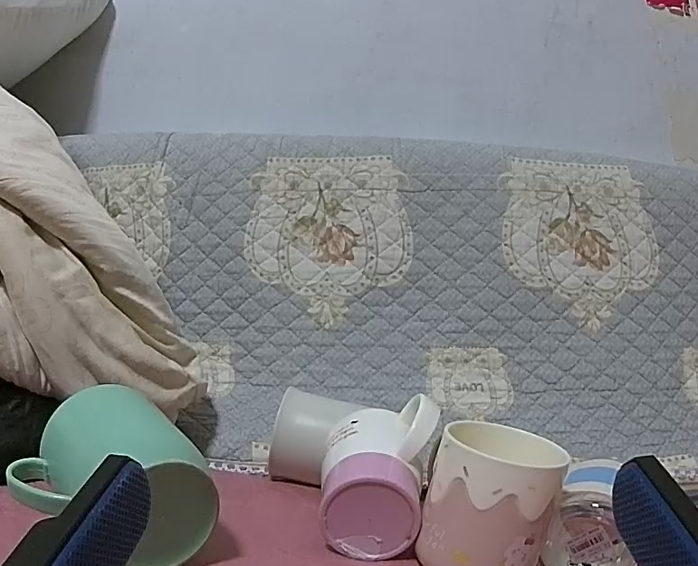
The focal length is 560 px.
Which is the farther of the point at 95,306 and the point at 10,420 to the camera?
the point at 95,306

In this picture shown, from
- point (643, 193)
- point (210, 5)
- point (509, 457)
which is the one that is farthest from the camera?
point (210, 5)

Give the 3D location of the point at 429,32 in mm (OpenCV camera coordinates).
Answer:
(105, -340, 693)

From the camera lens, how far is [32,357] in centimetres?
37.4

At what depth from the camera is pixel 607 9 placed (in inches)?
26.03

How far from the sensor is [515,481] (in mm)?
286

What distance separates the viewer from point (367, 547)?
321 millimetres

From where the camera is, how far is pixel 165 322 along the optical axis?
1.594 ft

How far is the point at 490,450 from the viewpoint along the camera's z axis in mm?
339

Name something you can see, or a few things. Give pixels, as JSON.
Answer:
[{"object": "small clear cup", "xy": [590, 530]}]

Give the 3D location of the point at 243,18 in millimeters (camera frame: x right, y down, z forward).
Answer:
(-156, -380, 726)

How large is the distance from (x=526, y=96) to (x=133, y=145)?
1.705 ft

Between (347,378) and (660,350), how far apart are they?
0.342m

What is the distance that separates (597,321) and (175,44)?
680 millimetres

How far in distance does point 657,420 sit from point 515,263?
0.230m

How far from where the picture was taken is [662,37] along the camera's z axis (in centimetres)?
65.1

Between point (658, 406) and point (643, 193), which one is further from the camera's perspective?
point (643, 193)

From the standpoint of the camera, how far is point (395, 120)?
0.701m
